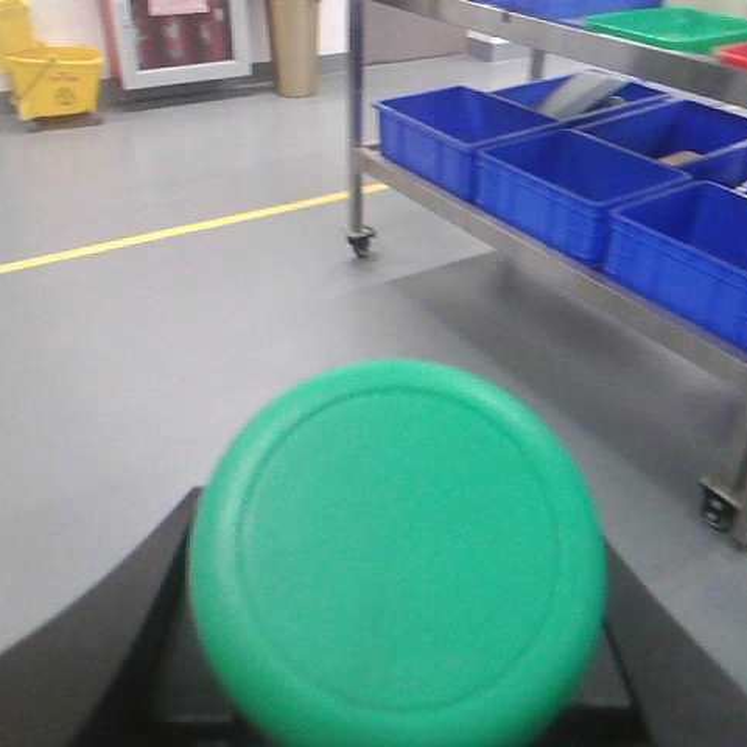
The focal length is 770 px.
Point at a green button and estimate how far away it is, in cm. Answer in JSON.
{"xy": [399, 551], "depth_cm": 7.7}
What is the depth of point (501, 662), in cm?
7.0
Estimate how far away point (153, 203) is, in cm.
293.2
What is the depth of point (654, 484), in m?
1.685
